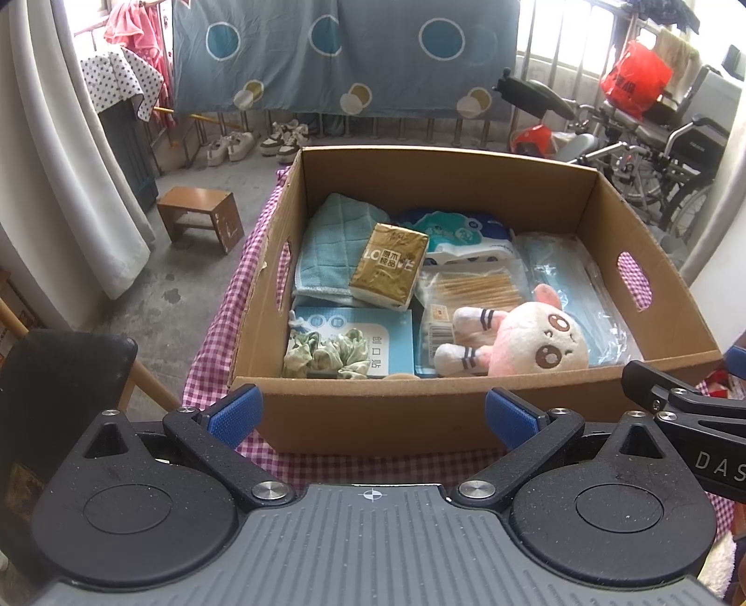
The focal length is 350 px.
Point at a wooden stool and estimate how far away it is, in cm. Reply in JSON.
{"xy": [198, 198], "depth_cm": 99.5}
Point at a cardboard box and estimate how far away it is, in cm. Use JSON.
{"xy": [373, 410], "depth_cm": 18.1}
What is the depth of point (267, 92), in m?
1.414
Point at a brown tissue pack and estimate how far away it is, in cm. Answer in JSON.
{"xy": [390, 266], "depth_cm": 29.7}
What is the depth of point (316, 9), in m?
1.090
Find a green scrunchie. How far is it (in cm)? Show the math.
Location: (322, 357)
Edges: (286, 352), (368, 354)
Span in pixels = √((368 - 286)² + (354 - 352)²) = 82 px
Real span ≈ 6.0 cm
Depth = focal length · real span / span in pixels = 350 · 6.0 / 82 = 25.6 cm
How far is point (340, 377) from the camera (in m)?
0.244
